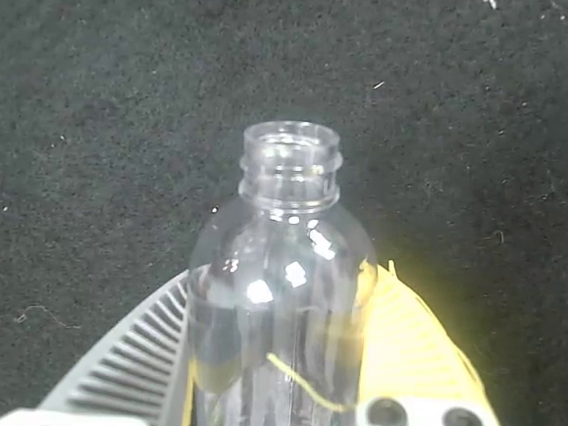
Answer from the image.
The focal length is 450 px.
- Point column 467, row 167 — depth?
- 14 centimeters
- What distance is point column 57, row 353 from the camera at?
- 16 centimeters
- Guess how far point column 447, row 406 is from the lens.
- 8 centimeters
- What's the depth of point column 67, row 217 in this frame?
- 15 centimeters
- What's the distance from my viewpoint to point column 6, row 181?
- 15 centimeters
- From this vantage point, how far off is point column 541, row 54?
- 14 centimeters
